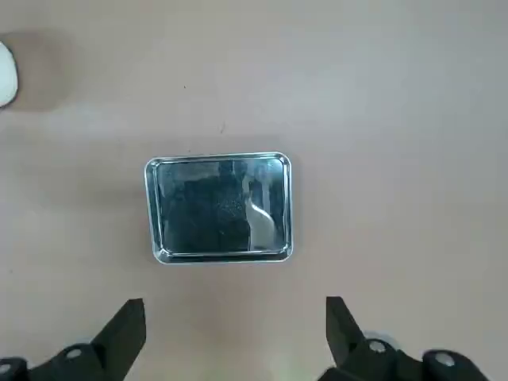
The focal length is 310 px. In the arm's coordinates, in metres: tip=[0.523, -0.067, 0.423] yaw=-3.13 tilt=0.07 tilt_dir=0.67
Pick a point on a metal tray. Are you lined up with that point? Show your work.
Metal tray: pixel (219, 208)
Going straight down, the gripper lands at: (264, 185)
Offset right in the picture ≈ -0.085 m
Offset up in the picture ≈ -0.044 m
Picture right, in the arm's axes = (cos(yaw), sin(yaw)) = (cos(-3.13), sin(-3.13)) = (-1.000, -0.012)
Picture up, in the arm's axes = (-sin(yaw), cos(yaw)) = (0.012, -1.000)
Move = offset right × picture right + offset up × picture up = -0.085 × (-1.000, -0.012) + (-0.044) × (0.012, -1.000) = (0.084, 0.045) m
Target = tip + move = (0.523, -0.067) + (0.084, 0.045) = (0.607, -0.022) m
Length of the move = √(0.084² + 0.045²) = 0.095 m
Lined up (within 0.02 m)? 0.095 ≥ 0.02, so no
